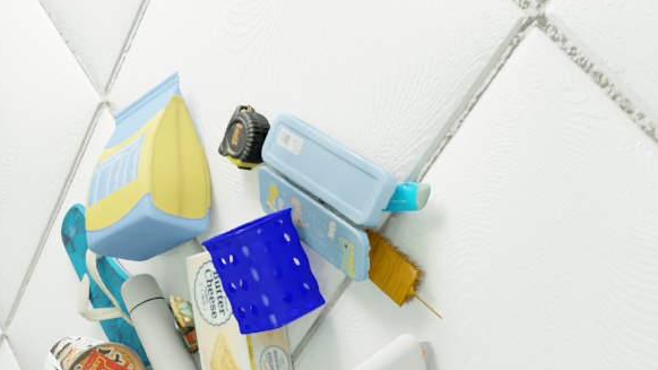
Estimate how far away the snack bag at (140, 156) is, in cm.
132.2
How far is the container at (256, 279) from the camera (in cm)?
114.4
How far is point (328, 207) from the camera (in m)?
1.094
